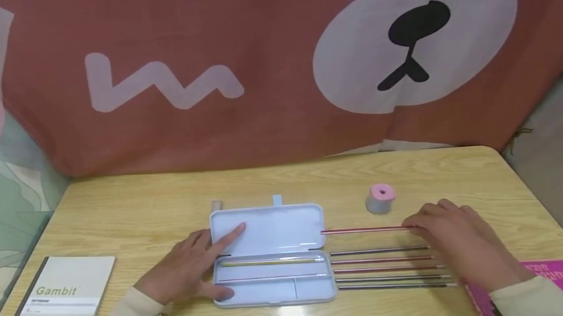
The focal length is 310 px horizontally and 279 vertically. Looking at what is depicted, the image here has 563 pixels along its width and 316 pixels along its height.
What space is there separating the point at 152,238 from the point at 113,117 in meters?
0.28

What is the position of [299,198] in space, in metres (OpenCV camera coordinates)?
(0.035, 0.095, 0.669)

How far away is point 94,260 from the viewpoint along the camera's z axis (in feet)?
1.86

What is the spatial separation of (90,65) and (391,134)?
24.20 inches

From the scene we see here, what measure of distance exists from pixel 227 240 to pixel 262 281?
0.10 meters

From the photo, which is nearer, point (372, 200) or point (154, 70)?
point (154, 70)

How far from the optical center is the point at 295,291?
0.53 meters

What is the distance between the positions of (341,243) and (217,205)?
10.12 inches

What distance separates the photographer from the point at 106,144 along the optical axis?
2.099 feet

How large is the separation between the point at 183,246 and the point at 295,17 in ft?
1.50

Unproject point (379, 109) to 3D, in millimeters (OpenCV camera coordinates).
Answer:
(190, -107, 642)

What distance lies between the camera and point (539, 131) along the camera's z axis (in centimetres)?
67.8

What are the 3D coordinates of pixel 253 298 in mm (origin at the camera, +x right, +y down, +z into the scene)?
(-46, 255, 515)

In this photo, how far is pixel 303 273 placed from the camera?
1.801 feet

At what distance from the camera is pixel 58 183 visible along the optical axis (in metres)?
0.67

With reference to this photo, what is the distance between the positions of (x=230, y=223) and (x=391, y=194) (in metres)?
0.31

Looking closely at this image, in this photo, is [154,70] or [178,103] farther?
[178,103]

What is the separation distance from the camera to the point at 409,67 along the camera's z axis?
0.59 m

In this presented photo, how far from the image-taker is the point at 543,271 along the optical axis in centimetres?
55.0

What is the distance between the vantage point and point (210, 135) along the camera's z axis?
65.2cm

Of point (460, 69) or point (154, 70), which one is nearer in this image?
point (154, 70)
